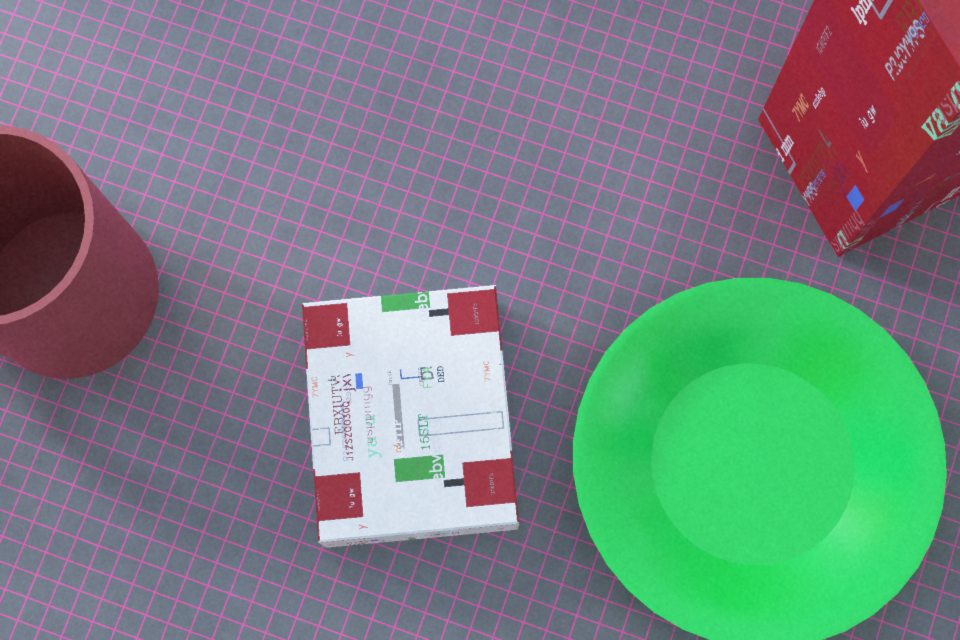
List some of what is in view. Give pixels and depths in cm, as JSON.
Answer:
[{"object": "plate", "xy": [759, 461], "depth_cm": 59.4}]

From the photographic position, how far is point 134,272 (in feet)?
1.894

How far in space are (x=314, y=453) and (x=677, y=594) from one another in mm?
147

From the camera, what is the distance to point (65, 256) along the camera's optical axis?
617 mm

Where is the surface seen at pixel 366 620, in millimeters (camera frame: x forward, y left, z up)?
(587, 44, -117)

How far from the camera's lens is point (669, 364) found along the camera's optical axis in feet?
1.959

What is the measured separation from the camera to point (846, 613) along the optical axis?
0.567 metres

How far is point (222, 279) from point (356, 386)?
0.082m

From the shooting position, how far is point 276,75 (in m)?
0.637

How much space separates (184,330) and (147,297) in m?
0.022

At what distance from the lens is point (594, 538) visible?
57.4cm

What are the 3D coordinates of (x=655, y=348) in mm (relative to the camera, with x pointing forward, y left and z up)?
(594, -69, -11)

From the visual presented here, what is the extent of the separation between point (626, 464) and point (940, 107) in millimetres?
195

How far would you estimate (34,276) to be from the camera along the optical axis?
615 millimetres

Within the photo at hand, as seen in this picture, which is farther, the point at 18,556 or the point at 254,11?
the point at 254,11

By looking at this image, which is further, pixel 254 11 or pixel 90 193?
pixel 254 11

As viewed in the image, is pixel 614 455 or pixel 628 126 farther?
pixel 628 126

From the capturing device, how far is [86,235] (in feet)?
1.702
